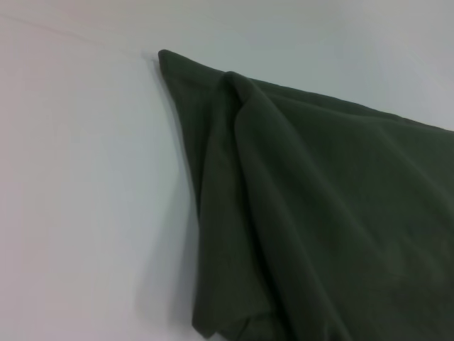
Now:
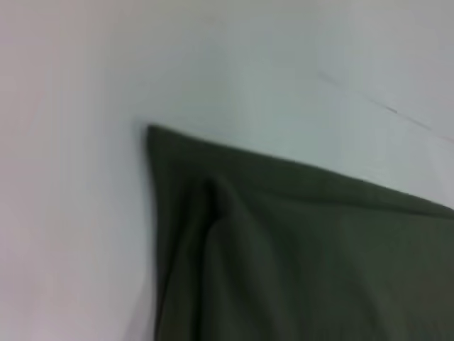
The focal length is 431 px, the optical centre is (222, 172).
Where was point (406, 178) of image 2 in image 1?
out of view
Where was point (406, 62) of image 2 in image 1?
out of view
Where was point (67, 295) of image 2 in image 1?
out of view
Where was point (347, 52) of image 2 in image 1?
[419, 109]
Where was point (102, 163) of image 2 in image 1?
[162, 262]
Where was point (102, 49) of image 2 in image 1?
[150, 135]
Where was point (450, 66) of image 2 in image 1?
out of view
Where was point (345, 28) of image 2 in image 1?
[409, 86]
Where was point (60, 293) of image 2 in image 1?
out of view
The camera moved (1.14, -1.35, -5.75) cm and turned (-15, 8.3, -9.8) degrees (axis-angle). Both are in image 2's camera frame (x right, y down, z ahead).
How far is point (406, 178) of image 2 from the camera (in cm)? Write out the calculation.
Match in image 1: out of view, so can't triangulate
Depth by eye: about 49.7 cm
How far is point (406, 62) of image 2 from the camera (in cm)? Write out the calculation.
Match in image 1: out of view, so can't triangulate
Depth by eye: about 61.7 cm
